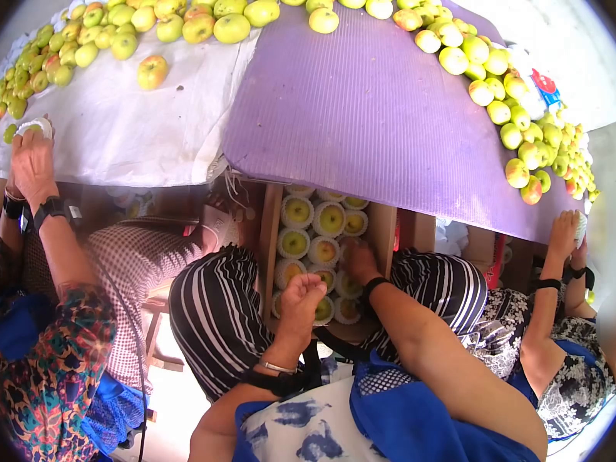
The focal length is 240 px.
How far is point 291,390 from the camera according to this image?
27.9 centimetres

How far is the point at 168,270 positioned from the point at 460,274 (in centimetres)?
53.1

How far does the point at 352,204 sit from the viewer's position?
64.4 centimetres

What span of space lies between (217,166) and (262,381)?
29.8 cm

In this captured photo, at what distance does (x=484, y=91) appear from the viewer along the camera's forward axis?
0.34 meters

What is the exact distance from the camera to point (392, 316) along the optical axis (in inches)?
14.13

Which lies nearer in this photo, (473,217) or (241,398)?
(241,398)

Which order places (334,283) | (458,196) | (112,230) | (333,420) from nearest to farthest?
(333,420), (112,230), (458,196), (334,283)

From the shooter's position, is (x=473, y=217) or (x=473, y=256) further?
(x=473, y=256)

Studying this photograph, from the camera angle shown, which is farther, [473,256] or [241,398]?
[473,256]

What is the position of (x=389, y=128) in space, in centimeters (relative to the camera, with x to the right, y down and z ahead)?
(13.5, -16.7, 34.5)

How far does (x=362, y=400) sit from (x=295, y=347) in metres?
0.12

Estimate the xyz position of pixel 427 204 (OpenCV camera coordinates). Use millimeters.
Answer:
(192, -42, 344)

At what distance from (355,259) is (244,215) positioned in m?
0.32

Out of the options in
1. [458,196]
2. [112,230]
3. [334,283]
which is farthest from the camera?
[334,283]

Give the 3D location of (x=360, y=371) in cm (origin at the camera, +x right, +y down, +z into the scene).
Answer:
(7.2, 19.3, 27.8)

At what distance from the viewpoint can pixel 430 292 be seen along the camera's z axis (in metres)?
0.38

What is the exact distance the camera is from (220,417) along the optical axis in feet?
0.77

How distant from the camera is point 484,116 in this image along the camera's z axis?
0.39 m

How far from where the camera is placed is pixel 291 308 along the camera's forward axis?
320mm

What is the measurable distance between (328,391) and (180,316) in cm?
21.5

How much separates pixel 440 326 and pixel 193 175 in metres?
0.40

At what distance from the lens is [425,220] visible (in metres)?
0.57
